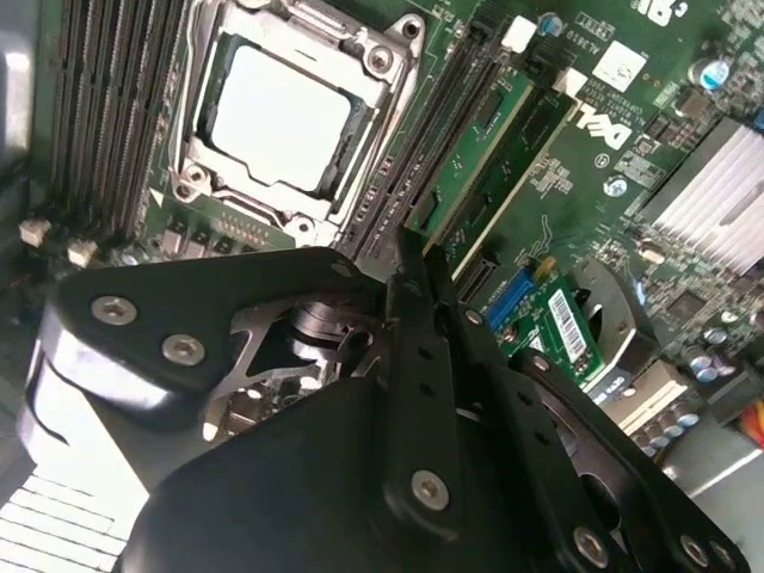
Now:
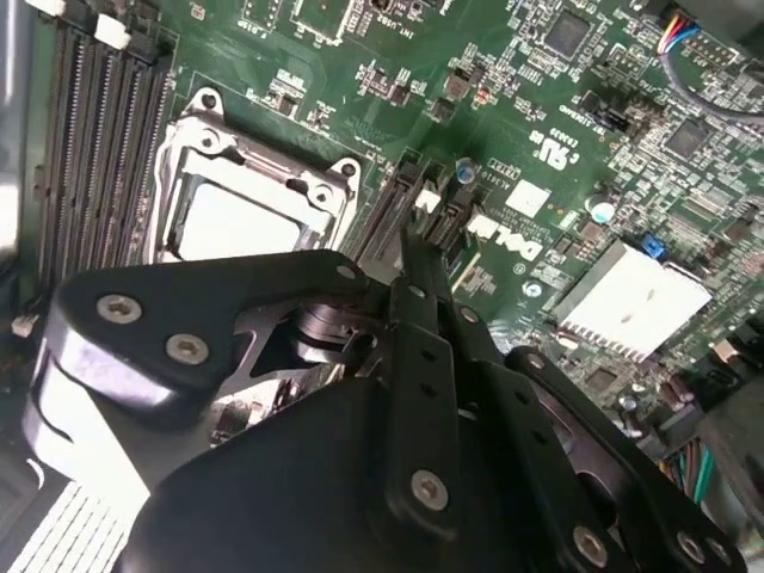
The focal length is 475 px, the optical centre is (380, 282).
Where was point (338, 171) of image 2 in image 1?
[399, 31]
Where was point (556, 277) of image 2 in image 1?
[645, 171]
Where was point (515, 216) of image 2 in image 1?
[602, 90]
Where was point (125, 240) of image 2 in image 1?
[150, 127]
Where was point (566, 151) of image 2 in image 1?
[671, 1]
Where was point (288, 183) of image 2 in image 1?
[340, 44]
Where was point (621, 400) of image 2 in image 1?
[707, 333]
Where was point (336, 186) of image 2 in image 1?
[395, 50]
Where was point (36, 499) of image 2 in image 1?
hidden
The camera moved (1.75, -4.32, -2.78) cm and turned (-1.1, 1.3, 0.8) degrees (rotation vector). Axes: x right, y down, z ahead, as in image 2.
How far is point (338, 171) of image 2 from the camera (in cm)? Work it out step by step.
In image 1: (399, 31)
Lens distortion: small
Corrected for the turn = (399, 31) rotated by (1.1, -1.3, -0.8) degrees = (385, 19)
Shift in y = 19 - 171 = -152 px
Pixels from centre = 19 - 282 = -263 px
Depth = (focal length * move down - pixels from centre * move ahead) / shift = (475 * (-4.32) - (-263) * (-2.78)) / (-152) = (-2052 - 731.14) / (-152) = -2783.14 / (-152) = 18.3 cm
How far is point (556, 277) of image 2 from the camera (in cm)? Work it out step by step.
In image 1: (645, 171)
Lens distortion: small
Corrected for the turn = (645, 171) rotated by (1.1, -1.3, -0.8) degrees = (631, 159)
Shift in y = 159 - 277 = -118 px
Pixels from centre = 159 - 282 = -123 px
Depth = (focal length * move down - pixels from centre * move ahead) / shift = (475 * (-4.32) - (-123) * (-2.78)) / (-118) = (-2052 - 341.94) / (-118) = -2393.94 / (-118) = 20.3 cm
